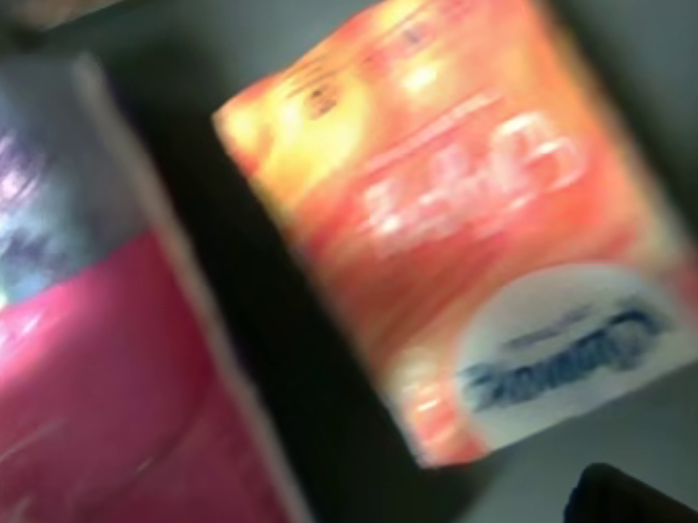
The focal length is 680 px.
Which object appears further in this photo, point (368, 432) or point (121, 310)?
point (368, 432)

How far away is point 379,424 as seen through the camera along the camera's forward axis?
0.147 m

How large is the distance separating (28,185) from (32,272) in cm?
1.3

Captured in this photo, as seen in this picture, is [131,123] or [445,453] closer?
[445,453]

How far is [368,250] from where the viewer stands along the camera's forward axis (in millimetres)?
111

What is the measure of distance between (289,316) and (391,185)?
0.157 feet

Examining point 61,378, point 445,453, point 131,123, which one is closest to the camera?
point 61,378

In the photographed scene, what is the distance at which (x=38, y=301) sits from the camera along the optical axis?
0.093 m

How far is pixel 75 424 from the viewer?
96mm

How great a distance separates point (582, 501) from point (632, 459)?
0.180 ft

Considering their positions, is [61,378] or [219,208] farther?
[219,208]

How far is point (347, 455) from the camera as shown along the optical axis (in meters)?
0.148

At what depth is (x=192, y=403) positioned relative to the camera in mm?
105

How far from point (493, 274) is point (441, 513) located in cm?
6.6

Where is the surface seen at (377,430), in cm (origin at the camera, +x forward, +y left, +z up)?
(14.8, -0.5, -3.6)

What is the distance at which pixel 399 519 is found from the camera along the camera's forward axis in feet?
0.491

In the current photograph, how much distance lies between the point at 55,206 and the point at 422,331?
6.1 cm

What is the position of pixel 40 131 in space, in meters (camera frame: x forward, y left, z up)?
(0.095, 0.046, 0.020)

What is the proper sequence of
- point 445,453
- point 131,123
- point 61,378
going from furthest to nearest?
point 131,123, point 445,453, point 61,378

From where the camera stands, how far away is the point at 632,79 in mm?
137

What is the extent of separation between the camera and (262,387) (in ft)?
0.483

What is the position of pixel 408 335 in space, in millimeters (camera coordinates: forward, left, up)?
(113, -9, -12)

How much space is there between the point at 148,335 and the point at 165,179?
0.168ft
